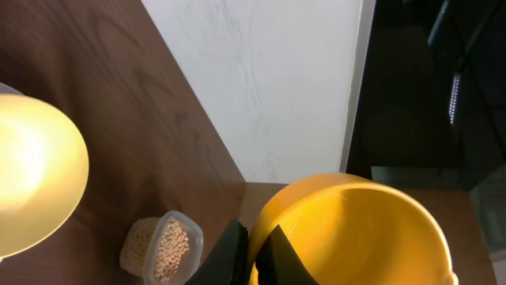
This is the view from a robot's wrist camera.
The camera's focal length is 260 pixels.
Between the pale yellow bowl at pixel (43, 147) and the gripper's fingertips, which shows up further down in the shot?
The gripper's fingertips
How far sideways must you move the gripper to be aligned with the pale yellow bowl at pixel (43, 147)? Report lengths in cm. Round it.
Left 19 cm
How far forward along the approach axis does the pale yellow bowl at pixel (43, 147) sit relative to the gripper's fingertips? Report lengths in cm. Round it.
Roughly 14 cm
